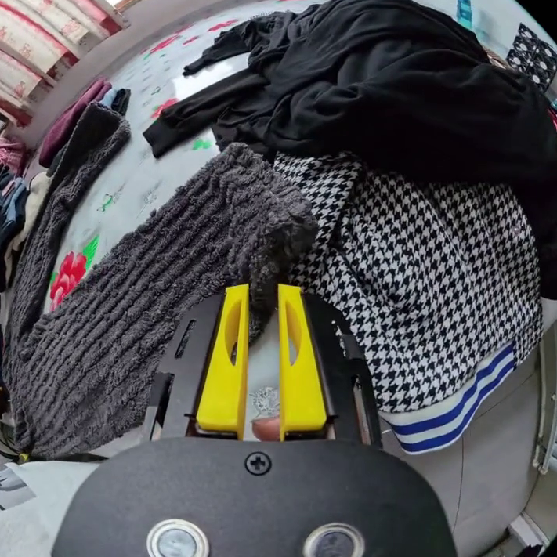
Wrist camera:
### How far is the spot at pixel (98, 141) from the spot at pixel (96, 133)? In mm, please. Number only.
24

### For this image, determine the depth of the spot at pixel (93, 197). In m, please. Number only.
0.393

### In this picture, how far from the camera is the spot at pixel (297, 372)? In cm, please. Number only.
7.3

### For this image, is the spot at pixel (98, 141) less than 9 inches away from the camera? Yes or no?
no

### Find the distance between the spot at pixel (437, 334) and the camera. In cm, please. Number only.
18.6

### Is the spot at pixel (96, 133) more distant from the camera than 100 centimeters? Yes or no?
no

